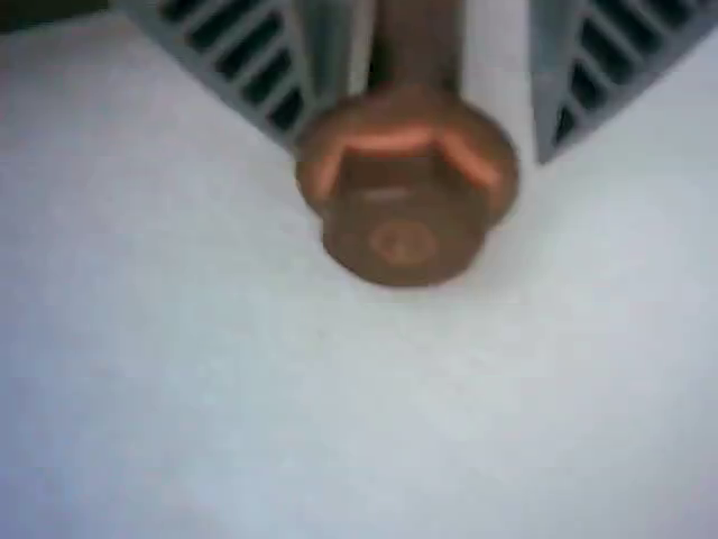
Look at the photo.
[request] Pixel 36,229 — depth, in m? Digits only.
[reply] 0.123
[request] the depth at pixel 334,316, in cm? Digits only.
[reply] 12.9
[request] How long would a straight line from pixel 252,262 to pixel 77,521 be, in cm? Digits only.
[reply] 11.4
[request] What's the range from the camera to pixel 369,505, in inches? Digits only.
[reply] 6.1
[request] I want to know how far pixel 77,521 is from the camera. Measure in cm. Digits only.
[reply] 16.6
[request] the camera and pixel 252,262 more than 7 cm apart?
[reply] yep
